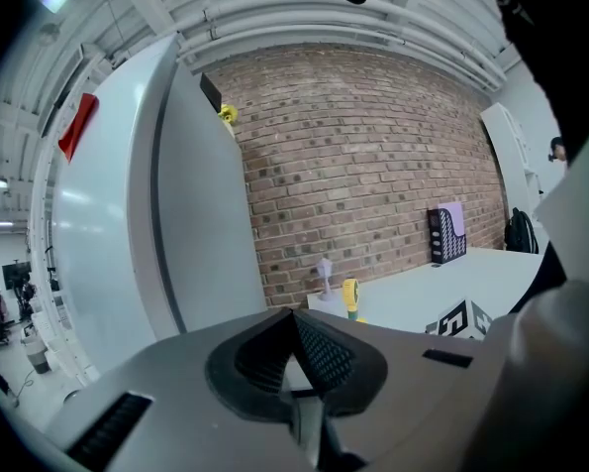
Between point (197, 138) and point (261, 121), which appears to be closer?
point (197, 138)

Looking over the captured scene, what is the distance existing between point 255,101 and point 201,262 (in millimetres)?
957

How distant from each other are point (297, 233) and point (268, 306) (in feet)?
1.360

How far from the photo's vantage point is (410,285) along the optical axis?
1.827 ft

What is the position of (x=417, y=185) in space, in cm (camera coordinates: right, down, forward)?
(71.6, -29.1, 70.0)

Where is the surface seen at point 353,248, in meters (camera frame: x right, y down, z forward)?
(0.299, 0.063, 0.719)

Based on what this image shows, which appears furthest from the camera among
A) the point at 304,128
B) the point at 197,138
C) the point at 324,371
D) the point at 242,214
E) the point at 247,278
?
the point at 304,128

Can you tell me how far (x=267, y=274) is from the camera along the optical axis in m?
0.733

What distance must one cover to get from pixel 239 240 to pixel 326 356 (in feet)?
1.542

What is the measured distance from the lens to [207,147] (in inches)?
12.86

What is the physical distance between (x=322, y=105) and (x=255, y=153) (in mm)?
483

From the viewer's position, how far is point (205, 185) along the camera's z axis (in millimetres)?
314

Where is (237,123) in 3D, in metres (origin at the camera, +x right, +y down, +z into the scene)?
(-0.330, -0.644, 0.704)

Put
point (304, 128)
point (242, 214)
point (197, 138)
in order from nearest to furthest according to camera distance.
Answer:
point (197, 138) < point (242, 214) < point (304, 128)

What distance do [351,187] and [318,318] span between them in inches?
29.16

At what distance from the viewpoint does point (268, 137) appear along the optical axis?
70.4 centimetres

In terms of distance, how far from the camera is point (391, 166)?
0.699 m

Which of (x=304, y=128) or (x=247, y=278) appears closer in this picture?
(x=247, y=278)

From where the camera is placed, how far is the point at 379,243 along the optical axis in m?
0.716

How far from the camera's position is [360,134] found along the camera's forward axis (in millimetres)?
695

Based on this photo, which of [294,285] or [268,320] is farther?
[294,285]

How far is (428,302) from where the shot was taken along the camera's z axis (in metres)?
0.399

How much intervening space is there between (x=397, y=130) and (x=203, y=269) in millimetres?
1157
